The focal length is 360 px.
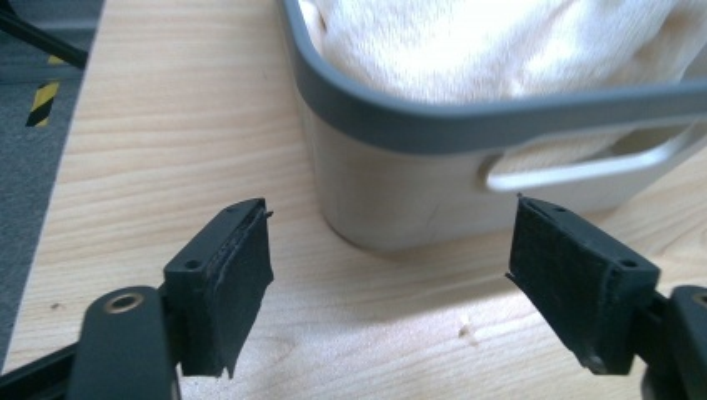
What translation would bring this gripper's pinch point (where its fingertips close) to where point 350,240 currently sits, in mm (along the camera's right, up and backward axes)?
(-11, -11, -54)

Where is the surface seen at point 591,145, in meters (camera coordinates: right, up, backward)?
(0.084, 0.019, -0.128)

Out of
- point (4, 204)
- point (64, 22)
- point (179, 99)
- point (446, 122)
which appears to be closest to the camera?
point (446, 122)

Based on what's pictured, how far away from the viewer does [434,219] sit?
0.471 ft

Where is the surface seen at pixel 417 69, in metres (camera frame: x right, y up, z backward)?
(0.024, 0.049, -0.135)

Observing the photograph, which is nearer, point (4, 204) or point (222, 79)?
point (222, 79)

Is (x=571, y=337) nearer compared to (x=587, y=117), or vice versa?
(x=571, y=337)

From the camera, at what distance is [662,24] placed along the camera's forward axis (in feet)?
0.438

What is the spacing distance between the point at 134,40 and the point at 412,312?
0.828ft

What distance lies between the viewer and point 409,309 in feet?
0.506

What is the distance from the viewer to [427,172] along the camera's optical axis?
0.372ft

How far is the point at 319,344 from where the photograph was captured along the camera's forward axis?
5.58 inches

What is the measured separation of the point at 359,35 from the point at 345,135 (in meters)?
0.053

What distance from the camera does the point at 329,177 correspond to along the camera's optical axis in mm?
136

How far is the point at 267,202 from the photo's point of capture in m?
0.179

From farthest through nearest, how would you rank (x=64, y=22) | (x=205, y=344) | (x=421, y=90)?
(x=64, y=22), (x=421, y=90), (x=205, y=344)

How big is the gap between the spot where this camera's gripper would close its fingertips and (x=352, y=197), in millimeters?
24

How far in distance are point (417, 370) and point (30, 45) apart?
1.522 meters

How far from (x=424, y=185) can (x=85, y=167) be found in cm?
16.8

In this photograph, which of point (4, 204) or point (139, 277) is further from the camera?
point (4, 204)

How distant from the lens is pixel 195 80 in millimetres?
227

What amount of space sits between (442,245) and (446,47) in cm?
8.8

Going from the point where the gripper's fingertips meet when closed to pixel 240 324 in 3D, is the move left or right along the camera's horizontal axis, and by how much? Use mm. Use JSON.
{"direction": "left", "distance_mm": 34}

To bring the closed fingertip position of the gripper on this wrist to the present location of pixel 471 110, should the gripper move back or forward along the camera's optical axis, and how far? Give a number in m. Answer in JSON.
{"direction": "back", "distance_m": 0.024}

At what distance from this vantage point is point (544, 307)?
0.086 m

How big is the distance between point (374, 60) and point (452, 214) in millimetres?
66

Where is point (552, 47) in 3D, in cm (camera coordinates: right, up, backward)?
(8.2, 6.3, -14.8)
